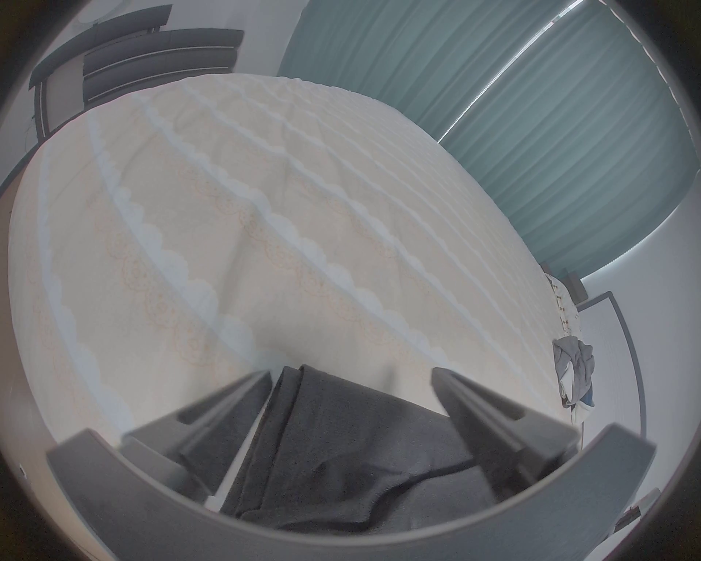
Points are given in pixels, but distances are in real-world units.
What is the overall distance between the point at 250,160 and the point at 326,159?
0.307ft

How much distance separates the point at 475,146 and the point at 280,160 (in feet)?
4.907

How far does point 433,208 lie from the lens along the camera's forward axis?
0.954ft

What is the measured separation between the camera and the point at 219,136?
14.5 centimetres

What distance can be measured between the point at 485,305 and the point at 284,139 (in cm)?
34.6

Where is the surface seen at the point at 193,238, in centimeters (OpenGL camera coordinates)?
(-9.8, 2.7, -9.8)

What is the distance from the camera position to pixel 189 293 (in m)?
0.085

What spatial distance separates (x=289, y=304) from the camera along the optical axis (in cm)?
11.3

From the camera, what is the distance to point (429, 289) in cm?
18.6

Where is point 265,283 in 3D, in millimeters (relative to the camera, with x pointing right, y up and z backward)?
(-51, -2, -111)

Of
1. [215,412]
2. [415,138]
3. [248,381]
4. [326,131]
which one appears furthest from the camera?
[415,138]

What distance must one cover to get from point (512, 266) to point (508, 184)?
111.9 cm

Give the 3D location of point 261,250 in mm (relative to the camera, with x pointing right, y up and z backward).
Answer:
(-59, 20, -118)

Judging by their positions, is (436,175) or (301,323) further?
(436,175)

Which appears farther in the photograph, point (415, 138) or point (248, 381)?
point (415, 138)

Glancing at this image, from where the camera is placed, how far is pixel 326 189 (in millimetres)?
178

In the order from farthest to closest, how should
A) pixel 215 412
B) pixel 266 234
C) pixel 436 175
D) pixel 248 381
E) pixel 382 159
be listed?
pixel 436 175, pixel 382 159, pixel 266 234, pixel 248 381, pixel 215 412

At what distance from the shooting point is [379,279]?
0.157 metres

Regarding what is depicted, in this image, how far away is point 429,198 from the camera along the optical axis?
30.4 centimetres

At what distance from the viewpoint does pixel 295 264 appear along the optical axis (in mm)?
126

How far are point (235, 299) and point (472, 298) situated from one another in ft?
0.858

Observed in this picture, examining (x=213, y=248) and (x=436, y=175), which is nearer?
(x=213, y=248)

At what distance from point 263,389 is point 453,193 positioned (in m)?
0.529
